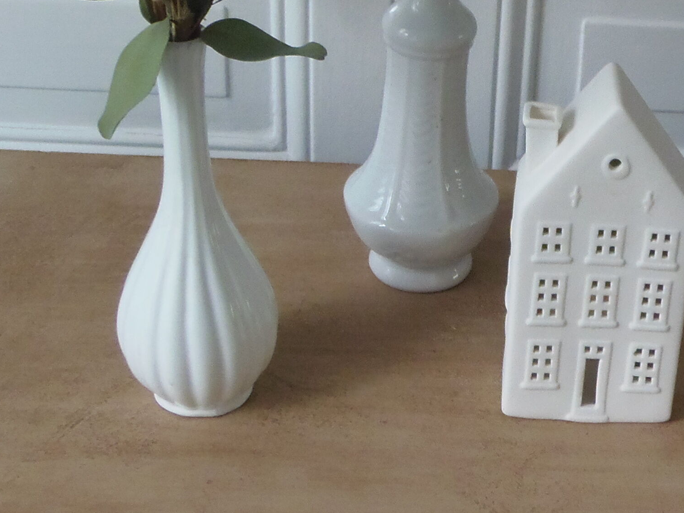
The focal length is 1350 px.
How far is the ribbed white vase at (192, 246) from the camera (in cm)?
73.5
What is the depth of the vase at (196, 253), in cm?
73.5
